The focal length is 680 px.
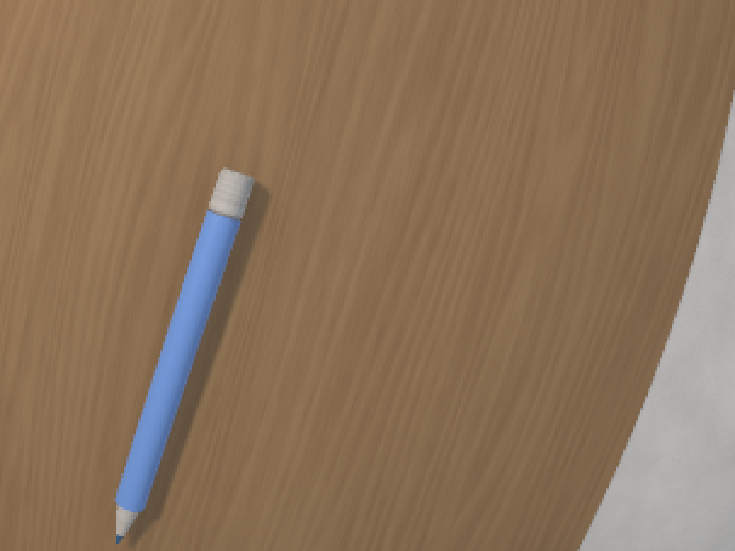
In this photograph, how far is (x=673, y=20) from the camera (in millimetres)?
213

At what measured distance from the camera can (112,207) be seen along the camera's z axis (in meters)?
0.202

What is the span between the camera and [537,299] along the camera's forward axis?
0.223 metres

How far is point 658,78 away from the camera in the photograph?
0.709ft

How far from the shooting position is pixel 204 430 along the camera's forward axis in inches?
8.55

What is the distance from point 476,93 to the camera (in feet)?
0.689

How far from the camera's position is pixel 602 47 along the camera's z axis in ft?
0.696

